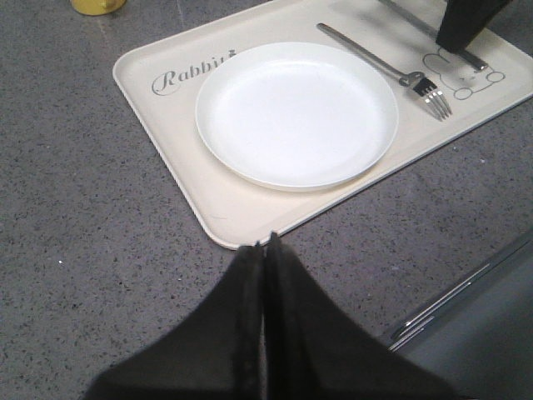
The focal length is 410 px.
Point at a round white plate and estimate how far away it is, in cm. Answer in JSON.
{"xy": [296, 116], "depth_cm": 38.7}
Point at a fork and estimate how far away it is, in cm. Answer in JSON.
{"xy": [415, 79], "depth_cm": 41.4}
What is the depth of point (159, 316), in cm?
28.4
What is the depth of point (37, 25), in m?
0.48
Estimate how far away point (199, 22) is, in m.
0.48
